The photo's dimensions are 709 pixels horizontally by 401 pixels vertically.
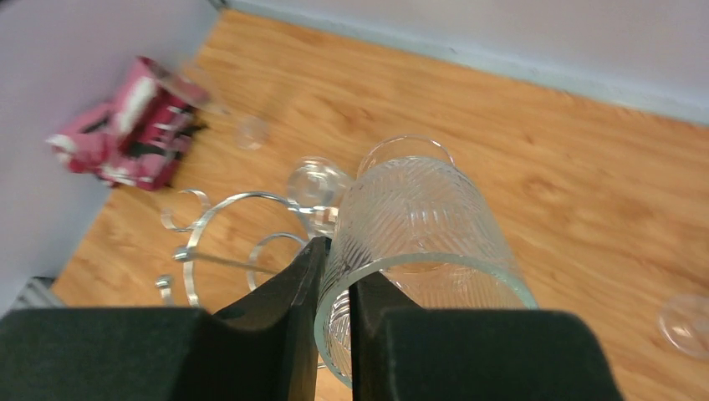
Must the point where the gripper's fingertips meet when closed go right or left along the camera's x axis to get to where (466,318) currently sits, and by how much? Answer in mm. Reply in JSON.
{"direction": "right", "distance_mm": 17}

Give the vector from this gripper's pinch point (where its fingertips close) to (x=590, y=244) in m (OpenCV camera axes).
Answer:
(0.316, 0.040, 0.313)

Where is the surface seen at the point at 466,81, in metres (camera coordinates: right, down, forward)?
(0.185, -0.189, 0.577)

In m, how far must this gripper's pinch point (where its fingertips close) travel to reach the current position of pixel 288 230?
0.460

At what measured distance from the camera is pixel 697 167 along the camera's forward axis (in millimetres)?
451

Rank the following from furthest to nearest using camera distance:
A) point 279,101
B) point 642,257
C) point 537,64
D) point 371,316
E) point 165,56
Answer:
point 165,56 > point 279,101 > point 537,64 > point 642,257 > point 371,316

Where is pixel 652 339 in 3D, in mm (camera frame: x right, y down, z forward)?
(352, 165, 416)

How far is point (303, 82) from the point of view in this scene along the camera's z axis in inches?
26.49

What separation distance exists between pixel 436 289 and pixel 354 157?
45.7 cm

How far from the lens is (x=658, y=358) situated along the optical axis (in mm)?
410

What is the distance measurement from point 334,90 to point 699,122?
1.738ft

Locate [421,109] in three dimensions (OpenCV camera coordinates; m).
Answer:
(0.115, -0.145, 0.586)

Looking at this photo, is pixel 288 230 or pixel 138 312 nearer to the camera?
pixel 138 312

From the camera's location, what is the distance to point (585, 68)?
518mm

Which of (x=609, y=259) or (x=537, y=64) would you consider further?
(x=537, y=64)

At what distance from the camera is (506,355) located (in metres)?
0.031

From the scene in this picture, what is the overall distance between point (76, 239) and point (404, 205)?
0.921 m

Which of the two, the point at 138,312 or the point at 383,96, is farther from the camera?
the point at 383,96

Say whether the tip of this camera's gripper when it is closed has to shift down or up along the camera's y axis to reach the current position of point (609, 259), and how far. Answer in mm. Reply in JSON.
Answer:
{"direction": "down", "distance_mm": 58}

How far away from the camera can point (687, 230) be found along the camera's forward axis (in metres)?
0.436

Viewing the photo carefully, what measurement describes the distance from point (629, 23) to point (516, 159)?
0.202 meters

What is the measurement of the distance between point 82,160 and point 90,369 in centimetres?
82.1

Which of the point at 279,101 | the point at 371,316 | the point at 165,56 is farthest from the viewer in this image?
the point at 165,56

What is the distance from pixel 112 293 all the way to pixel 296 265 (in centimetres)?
72.2

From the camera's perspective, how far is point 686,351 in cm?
40.4

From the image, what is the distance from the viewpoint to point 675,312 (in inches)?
16.40

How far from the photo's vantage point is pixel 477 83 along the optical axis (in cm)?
57.1
